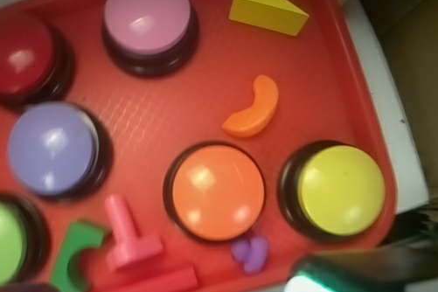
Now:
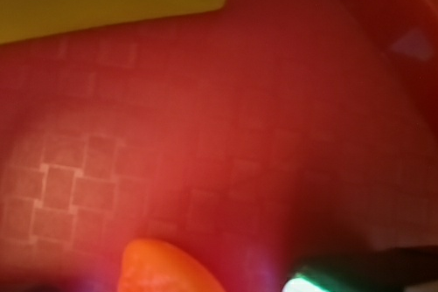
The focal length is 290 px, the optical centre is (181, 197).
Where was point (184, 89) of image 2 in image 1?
[280, 50]
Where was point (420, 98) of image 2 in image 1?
[336, 74]
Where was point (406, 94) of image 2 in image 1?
[333, 73]
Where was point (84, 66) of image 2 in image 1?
[259, 36]
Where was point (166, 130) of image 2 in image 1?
[272, 58]
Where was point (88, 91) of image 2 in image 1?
[258, 42]
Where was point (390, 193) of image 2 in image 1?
[320, 93]
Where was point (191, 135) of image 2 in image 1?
[278, 61]
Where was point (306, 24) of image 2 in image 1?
[314, 47]
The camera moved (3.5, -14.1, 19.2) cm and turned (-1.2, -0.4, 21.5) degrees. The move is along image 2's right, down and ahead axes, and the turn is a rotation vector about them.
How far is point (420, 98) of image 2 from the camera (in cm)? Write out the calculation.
Same point in image 1: (336, 74)
Lens distortion: too large to triangulate
Depth by eye ~ 6.5 cm
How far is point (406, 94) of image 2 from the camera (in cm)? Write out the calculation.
Same point in image 1: (333, 73)
Lens distortion: too large to triangulate
Depth by eye ~ 6.6 cm
